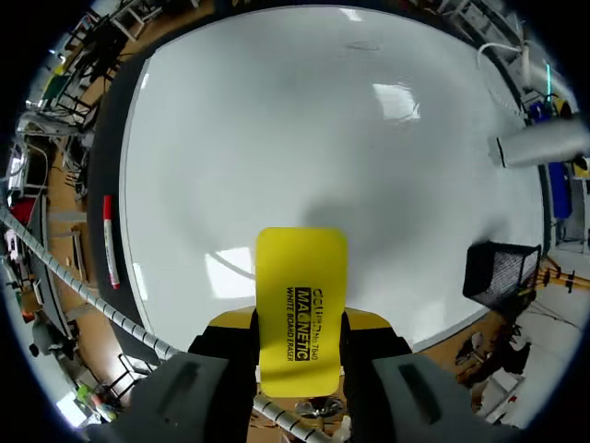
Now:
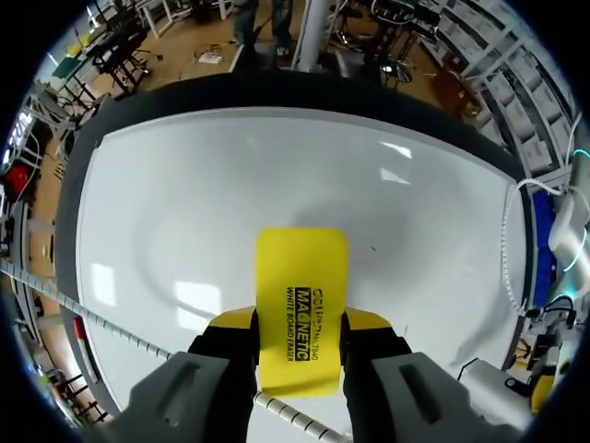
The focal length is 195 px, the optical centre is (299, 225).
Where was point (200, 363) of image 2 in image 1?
on the gripper
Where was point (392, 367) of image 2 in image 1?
on the gripper
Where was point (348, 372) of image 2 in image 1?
on the gripper
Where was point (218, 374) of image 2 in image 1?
on the gripper
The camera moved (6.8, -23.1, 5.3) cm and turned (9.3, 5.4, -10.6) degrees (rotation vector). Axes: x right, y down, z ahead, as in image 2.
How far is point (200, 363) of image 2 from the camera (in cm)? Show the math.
Same point in image 1: it moves with the camera, so can't triangulate
Depth by eye ≈ 4.9 cm
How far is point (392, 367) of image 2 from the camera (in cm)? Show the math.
Same point in image 1: it moves with the camera, so can't triangulate
Depth by eye ≈ 4.8 cm
